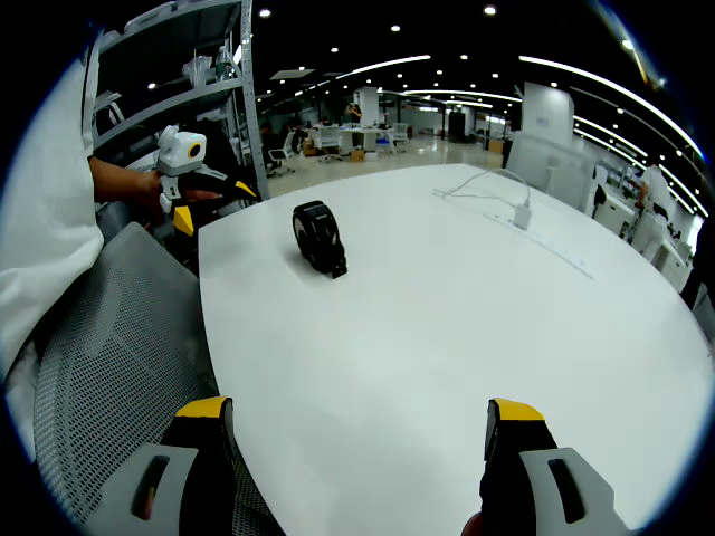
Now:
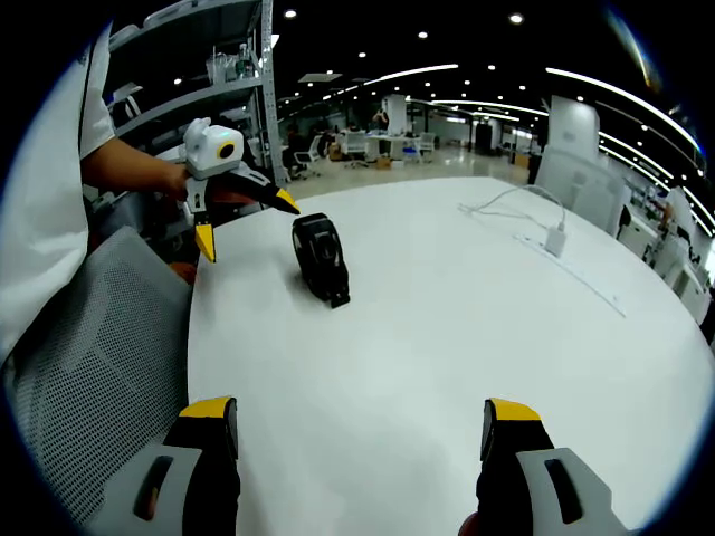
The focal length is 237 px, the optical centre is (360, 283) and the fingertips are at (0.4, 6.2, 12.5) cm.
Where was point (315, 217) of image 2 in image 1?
[313, 203]
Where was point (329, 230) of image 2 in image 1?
[326, 214]
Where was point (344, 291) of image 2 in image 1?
[342, 264]
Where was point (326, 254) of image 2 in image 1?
[327, 232]
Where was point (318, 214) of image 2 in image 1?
[316, 202]
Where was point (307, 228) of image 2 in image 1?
[307, 213]
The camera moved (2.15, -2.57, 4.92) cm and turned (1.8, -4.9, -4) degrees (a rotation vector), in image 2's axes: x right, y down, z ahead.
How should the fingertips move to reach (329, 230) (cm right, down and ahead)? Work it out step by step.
Same point in image 1: (326, 214)
Lens distortion: small
Corrected for the turn = (326, 214) rotated by (-1.8, 4.9, 4) degrees = (351, 221)
Disparity in x = 351 - 329 = 22 px
Pixels from centre = 351 - 360 = -9 px
Depth = (focal length * move right - pixels from centre * move ahead) / disparity = (237 * 2.15 - (-9) * 4.92) / 22 = (509.55 - (-44.28)) / 22 = 553.83 / 22 = 25.2 cm
Right of the camera ≈ -3.5 cm
Down from the camera ≈ -5.7 cm
Offset = (right, down, depth) - fingertips = (-3.5, -5.7, 25.2) - (0.4, 6.2, 12.5) = (-3.9, -11.9, 12.7) cm
Between the fingers? no
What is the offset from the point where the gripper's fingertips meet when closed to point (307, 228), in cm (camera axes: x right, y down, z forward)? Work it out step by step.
Same point in image 1: (307, 213)
Lens distortion: small
Corrected for the turn = (307, 213) rotated by (-1.8, 4.9, 4) degrees = (333, 219)
Disparity in x = 333 - 307 = 26 px
Pixels from centre = 333 - 360 = -27 px
Depth = (focal length * move right - pixels from centre * move ahead) / disparity = (237 * 2.15 - (-27) * 4.92) / 26 = (509.55 - (-132.84)) / 26 = 642.39 / 26 = 24.7 cm
Right of the camera ≈ -5.7 cm
Down from the camera ≈ -5.9 cm
Offset = (right, down, depth) - fingertips = (-5.7, -5.9, 24.7) - (0.4, 6.2, 12.5) = (-6.1, -12.1, 12.2) cm
Between the fingers? no
